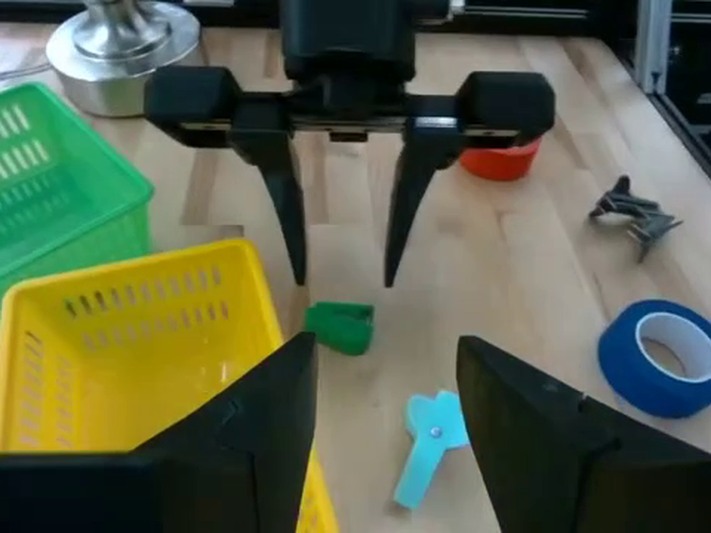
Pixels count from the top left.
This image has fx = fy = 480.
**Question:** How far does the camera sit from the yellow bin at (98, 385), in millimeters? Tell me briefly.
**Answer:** Close to 248 millimeters.

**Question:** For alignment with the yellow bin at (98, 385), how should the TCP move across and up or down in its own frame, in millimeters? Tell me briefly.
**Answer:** Shift 139 millimeters left and 85 millimeters down.

